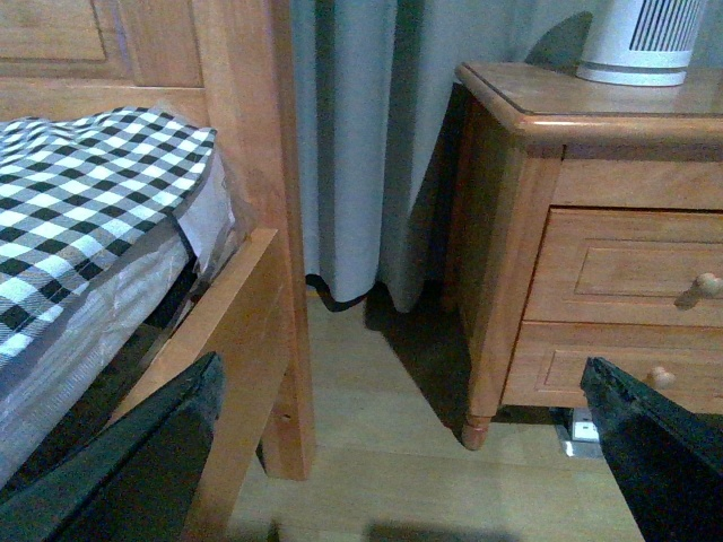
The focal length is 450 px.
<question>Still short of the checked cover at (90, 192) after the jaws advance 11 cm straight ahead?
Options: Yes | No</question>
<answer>Yes</answer>
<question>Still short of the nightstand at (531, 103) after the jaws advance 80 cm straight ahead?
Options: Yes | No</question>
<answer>No</answer>
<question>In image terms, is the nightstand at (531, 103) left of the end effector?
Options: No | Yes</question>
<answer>No</answer>
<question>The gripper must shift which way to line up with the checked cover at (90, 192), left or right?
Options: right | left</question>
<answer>left</answer>
